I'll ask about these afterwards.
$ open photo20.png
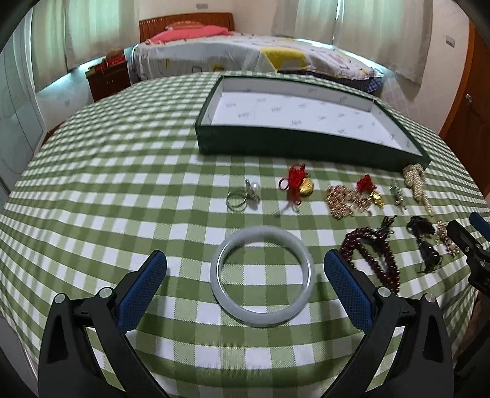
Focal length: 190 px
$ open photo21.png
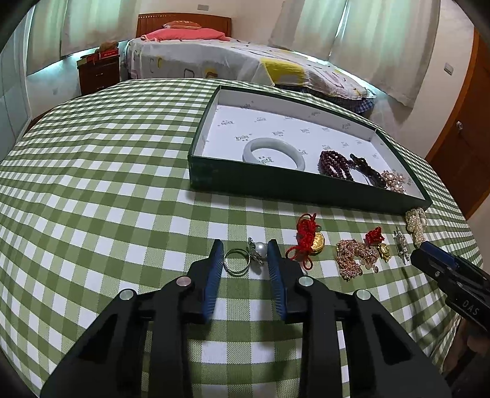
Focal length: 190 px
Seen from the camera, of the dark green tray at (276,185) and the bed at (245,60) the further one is the bed.
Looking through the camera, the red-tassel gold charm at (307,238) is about 0.134 meters away.
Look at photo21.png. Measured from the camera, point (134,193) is 0.146 meters away.
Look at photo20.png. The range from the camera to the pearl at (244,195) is 0.164 meters.
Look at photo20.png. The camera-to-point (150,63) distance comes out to 1.127 meters.
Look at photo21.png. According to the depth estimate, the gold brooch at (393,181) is 0.228 meters from the camera.
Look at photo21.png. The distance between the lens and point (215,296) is 0.078 meters.
